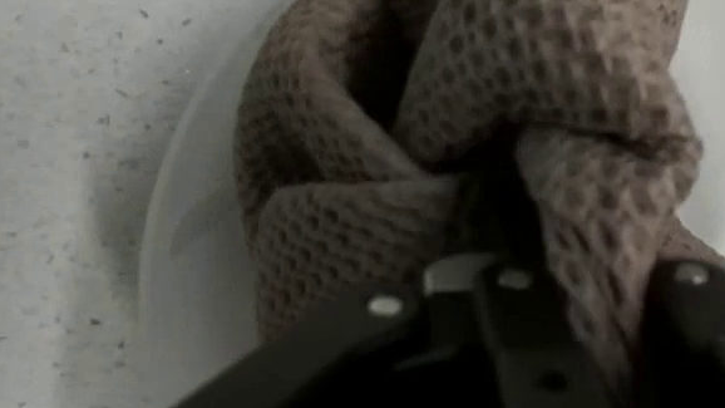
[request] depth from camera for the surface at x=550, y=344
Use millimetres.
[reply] about 106 mm
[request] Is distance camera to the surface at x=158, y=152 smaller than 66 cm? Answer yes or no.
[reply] yes
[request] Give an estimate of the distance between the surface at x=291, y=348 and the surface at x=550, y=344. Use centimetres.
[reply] about 3.1 cm
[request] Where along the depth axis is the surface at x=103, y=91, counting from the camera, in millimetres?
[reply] about 266 mm
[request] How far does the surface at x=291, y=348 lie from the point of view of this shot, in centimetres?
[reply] about 11.4 cm
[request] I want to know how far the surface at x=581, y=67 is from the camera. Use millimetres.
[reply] about 126 mm
